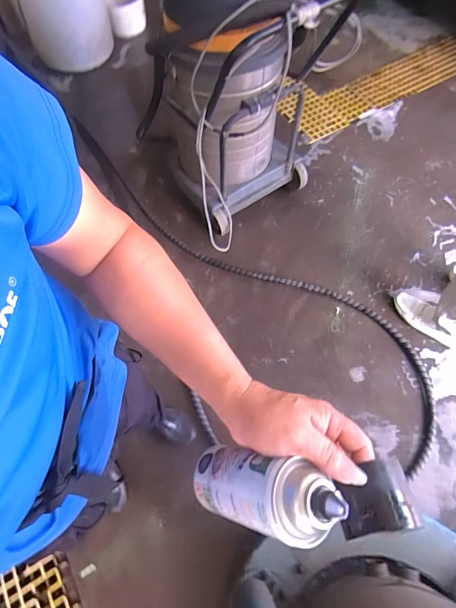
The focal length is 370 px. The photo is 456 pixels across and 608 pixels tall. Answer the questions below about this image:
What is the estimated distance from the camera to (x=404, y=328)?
1.584 metres

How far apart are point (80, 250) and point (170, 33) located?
3.651 feet

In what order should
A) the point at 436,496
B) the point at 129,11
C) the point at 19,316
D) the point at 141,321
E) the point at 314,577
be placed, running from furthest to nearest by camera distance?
the point at 129,11, the point at 436,496, the point at 314,577, the point at 141,321, the point at 19,316

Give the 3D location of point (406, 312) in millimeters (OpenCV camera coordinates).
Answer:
(738, 24, 1581)

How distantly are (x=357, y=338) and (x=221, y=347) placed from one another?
4.331 ft

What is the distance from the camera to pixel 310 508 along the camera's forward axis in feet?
0.972

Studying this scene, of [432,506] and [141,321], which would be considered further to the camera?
[432,506]

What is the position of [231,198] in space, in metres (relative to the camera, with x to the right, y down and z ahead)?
(0.016, -0.498, 1.680)

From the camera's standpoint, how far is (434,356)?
5.055 ft

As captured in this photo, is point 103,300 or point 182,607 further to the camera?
point 182,607

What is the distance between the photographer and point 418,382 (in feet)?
4.912

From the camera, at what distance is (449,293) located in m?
1.335

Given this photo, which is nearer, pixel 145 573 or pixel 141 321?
pixel 141 321

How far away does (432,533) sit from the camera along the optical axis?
1124mm

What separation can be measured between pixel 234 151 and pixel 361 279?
0.801 meters

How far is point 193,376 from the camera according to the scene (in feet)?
1.203

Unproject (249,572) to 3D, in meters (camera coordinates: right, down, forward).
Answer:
(0.055, 0.725, 1.091)

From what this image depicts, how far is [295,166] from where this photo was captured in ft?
5.802

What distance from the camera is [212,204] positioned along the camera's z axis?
163.2 cm

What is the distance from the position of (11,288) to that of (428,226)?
2.016 metres

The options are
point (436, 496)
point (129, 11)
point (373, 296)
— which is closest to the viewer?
point (436, 496)

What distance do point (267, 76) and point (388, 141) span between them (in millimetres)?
1175

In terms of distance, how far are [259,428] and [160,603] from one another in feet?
3.941
